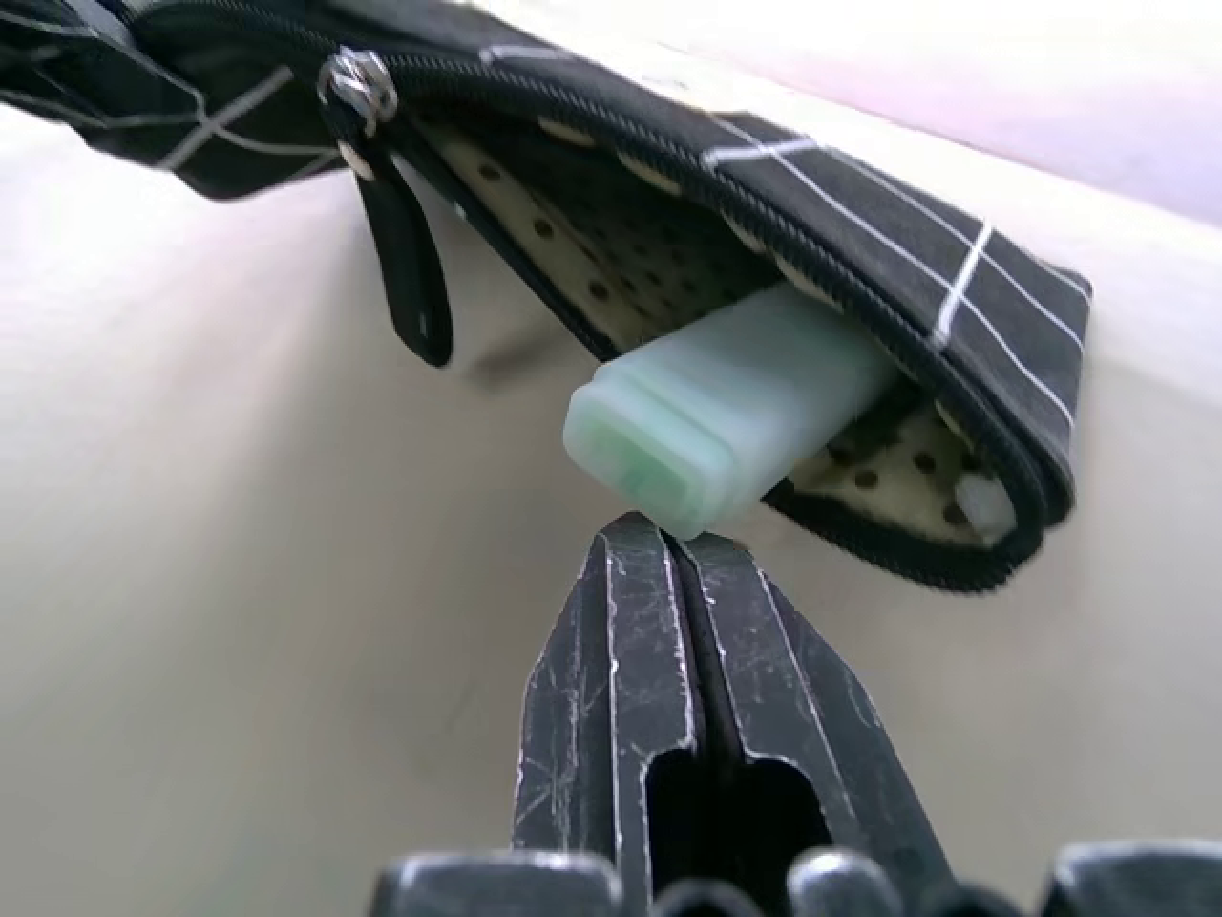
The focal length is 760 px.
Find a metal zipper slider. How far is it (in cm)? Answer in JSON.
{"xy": [354, 77], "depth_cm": 11.7}
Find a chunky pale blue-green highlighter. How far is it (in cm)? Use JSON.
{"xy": [690, 425], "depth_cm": 9.3}
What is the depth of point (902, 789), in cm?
5.8
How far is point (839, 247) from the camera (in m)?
0.10
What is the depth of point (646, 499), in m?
0.09
